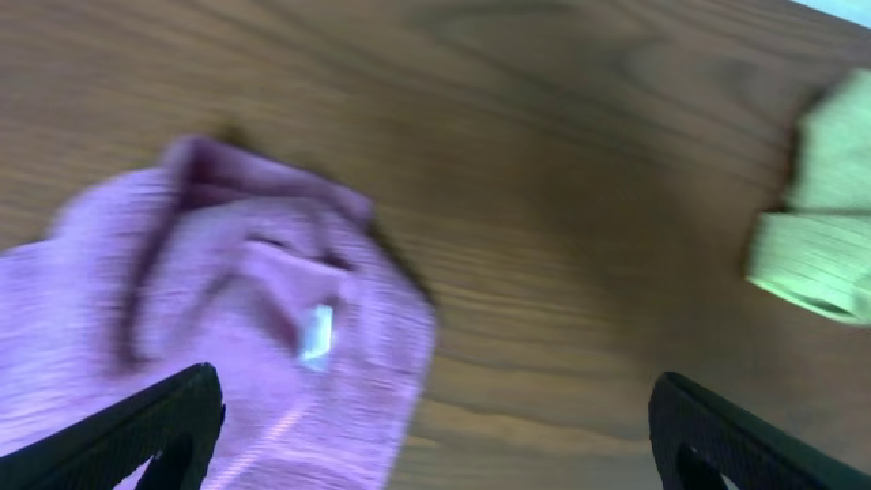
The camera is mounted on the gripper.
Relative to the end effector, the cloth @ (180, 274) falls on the left.
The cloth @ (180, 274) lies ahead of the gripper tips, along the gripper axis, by 11.2 cm.
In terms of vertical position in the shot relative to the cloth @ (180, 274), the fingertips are further down.
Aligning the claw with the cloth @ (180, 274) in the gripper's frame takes 12.1 cm to the left and 3.0 cm down.
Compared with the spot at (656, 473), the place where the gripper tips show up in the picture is higher.
